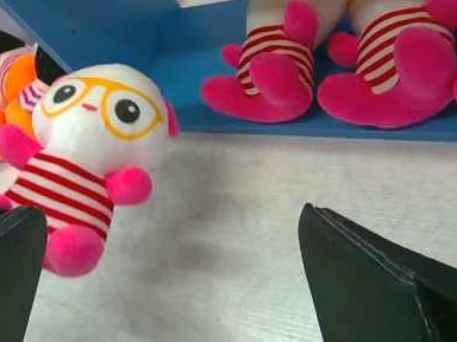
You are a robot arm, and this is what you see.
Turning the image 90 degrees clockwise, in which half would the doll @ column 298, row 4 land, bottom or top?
bottom
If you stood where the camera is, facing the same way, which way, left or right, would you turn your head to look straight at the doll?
right
